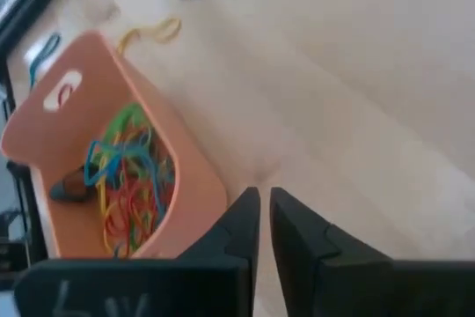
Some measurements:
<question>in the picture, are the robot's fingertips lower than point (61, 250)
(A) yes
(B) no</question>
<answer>B</answer>
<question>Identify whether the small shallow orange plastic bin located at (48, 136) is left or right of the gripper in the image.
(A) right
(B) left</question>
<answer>B</answer>
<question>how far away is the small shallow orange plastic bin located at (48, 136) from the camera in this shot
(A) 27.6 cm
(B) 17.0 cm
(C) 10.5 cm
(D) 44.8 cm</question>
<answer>A</answer>
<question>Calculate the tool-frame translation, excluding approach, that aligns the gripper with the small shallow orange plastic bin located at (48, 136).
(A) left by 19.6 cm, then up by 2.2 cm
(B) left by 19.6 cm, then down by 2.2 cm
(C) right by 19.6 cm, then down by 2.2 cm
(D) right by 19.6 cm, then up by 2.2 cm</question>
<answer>B</answer>
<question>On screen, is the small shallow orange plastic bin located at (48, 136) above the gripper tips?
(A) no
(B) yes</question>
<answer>B</answer>
